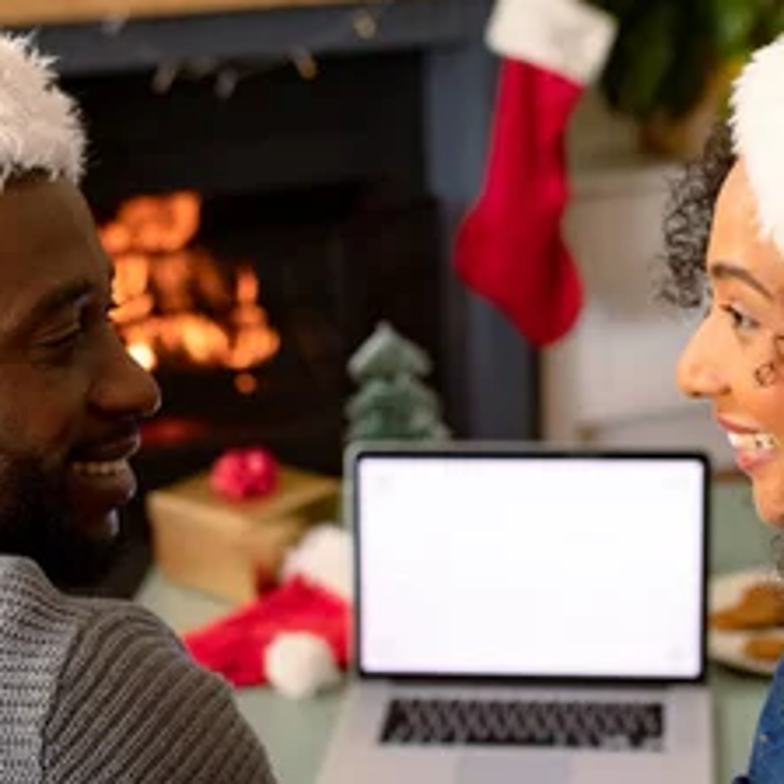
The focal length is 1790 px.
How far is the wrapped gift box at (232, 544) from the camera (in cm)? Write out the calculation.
Endpoints: (146, 510), (336, 510)
True size ≈ 22.6 cm
Size in the image = 336 - 146 = 190 px
Distance from the camera = focal length × true size / size in the image = 1790 × 22.6 / 190 = 212.9 cm
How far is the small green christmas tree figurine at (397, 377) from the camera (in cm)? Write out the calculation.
Endpoints: (385, 322), (385, 444)
True size ≈ 17.5 cm
Size in the image = 444 - 322 = 122 px
Distance from the camera = focal length × true size / size in the image = 1790 × 17.5 / 122 = 256.8 cm
